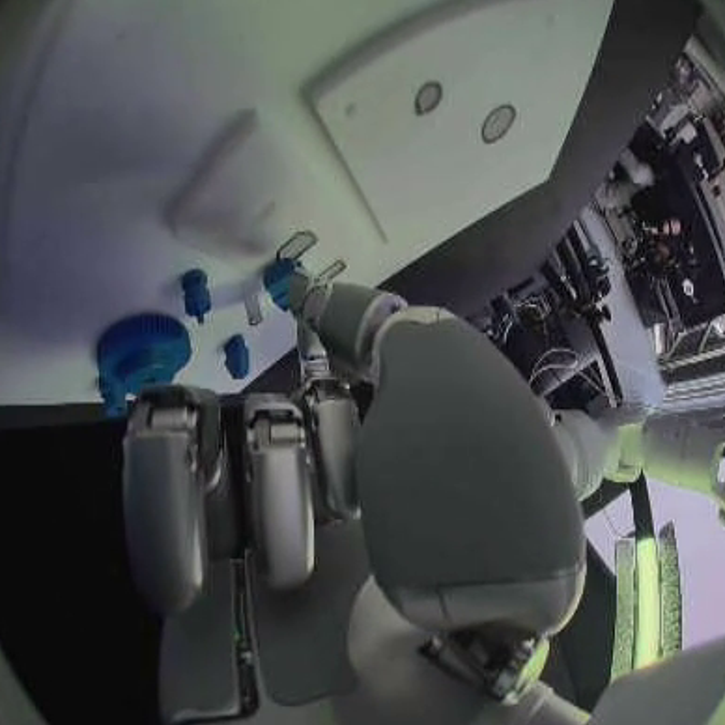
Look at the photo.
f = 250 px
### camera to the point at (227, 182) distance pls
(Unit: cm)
Roughly 7.6 centimeters.

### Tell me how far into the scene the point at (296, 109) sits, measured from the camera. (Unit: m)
Roughly 0.072 meters.

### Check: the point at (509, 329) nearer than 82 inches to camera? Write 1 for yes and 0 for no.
1

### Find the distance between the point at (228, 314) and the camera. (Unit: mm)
Roughly 157 millimeters.

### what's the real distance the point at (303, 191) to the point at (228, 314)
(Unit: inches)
Roughly 3.6 inches.

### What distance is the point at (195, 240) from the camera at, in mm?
Roughly 88 millimeters.

